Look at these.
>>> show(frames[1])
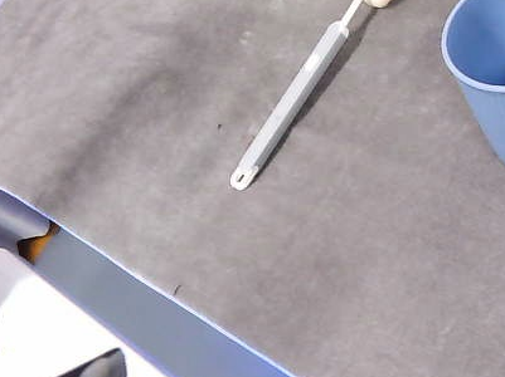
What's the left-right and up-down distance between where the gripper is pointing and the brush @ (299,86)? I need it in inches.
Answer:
0.9 inches left / 1.2 inches up.
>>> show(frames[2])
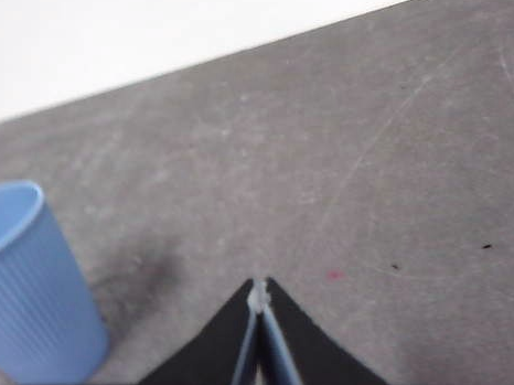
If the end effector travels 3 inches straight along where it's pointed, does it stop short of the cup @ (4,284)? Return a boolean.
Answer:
True
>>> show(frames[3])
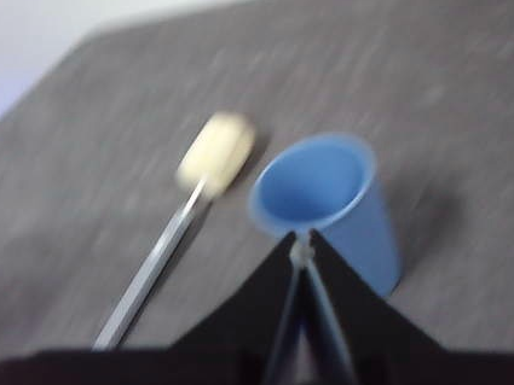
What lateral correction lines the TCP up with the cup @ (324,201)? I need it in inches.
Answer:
0.7 inches right.
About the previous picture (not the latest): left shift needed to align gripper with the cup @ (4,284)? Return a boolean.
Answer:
True
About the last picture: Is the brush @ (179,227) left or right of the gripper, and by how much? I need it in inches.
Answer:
4.6 inches left.
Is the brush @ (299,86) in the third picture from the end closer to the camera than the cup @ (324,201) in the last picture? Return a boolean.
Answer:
False
